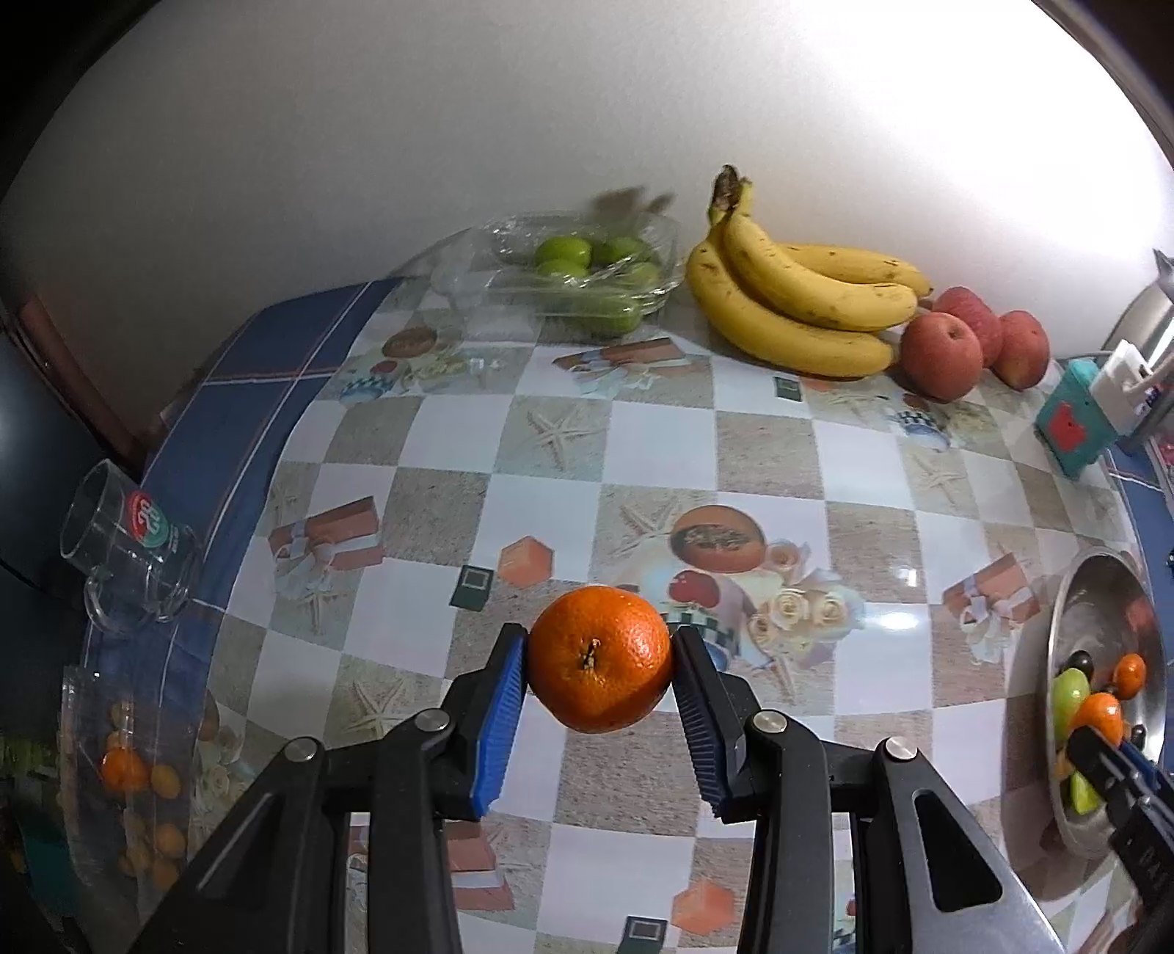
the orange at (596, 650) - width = 35 mm
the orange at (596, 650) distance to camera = 102 mm
